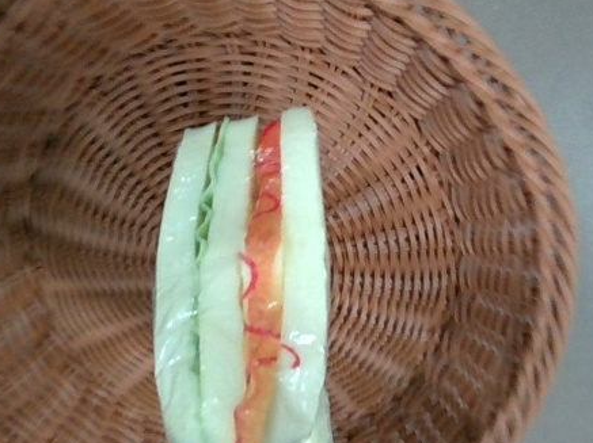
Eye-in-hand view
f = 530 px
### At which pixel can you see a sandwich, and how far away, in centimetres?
(242, 331), 13.1 cm

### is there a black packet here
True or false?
False.

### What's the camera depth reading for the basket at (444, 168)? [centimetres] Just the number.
24.5

